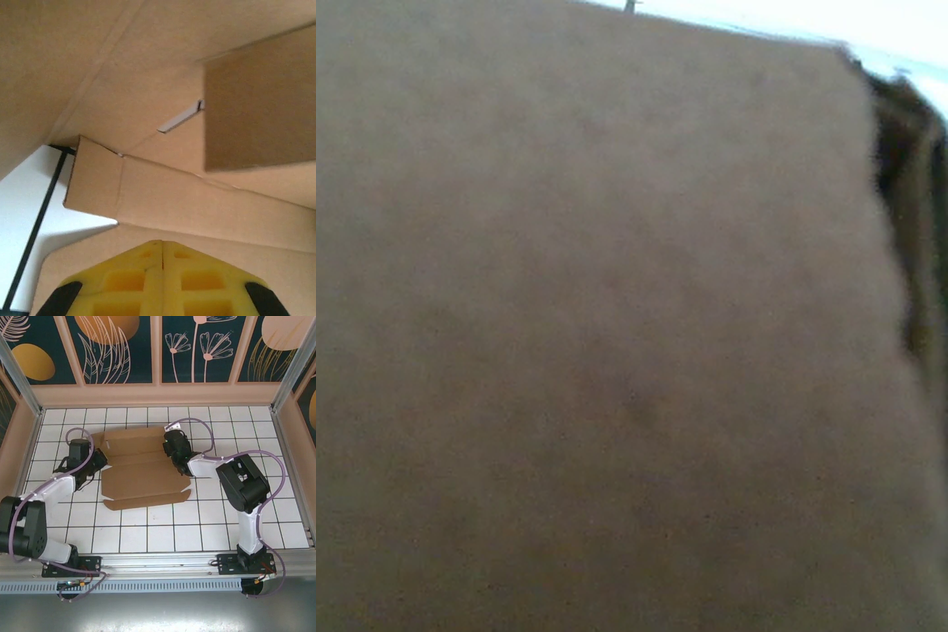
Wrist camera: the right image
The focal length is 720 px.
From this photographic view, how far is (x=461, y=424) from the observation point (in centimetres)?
18.3

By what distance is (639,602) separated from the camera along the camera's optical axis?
0.074 m

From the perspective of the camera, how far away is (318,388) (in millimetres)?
179

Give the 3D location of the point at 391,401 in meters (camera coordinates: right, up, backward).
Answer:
(-0.062, -0.022, -0.182)

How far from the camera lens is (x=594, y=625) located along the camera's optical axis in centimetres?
7.0

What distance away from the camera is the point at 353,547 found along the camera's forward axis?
0.524 feet

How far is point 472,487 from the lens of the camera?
173 mm

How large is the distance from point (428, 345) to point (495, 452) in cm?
3.7

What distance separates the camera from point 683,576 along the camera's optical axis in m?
0.081

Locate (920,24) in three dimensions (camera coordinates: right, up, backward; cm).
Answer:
(13.0, 13.1, -32.4)

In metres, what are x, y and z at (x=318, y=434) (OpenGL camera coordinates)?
(-0.077, -0.029, -0.172)

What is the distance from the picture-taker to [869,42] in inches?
12.74

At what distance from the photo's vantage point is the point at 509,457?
0.591ft
